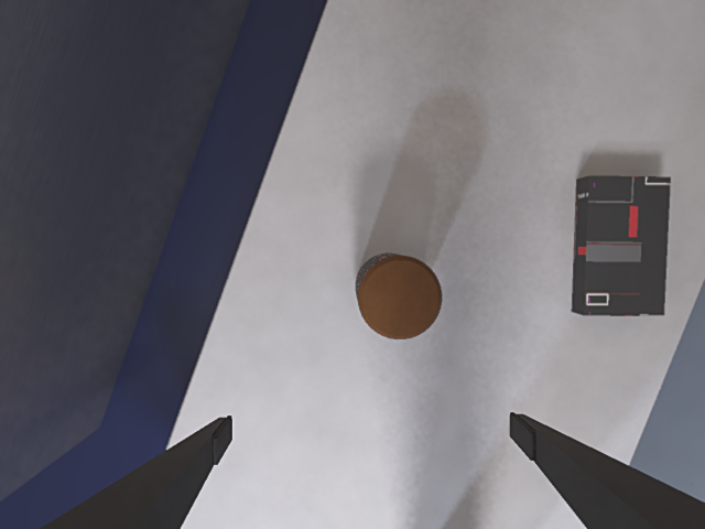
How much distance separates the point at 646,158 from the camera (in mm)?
483

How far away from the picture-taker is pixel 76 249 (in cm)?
78.0

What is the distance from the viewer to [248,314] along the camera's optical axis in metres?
0.48

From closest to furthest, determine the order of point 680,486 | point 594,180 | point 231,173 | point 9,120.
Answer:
point 594,180, point 9,120, point 680,486, point 231,173

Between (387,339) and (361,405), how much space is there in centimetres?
7.9

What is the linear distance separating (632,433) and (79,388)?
1059mm

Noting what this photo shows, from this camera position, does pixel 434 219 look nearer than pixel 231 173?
Yes

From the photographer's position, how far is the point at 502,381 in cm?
49.3

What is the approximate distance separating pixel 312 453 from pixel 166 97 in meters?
0.77

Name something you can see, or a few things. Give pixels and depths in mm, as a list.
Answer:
- can [398, 295]: 375 mm
- box [620, 246]: 460 mm

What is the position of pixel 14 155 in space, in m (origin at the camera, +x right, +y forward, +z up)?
(-0.445, 0.573, 0.143)

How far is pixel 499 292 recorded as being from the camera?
1.600 feet

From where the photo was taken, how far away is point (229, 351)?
48.6 cm

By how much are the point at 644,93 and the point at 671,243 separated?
169mm

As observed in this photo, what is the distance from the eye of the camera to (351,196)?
0.48m

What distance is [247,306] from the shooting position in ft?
1.59

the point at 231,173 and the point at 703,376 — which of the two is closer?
the point at 703,376

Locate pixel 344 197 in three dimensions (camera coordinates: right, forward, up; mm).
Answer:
(-9, 480, 74)
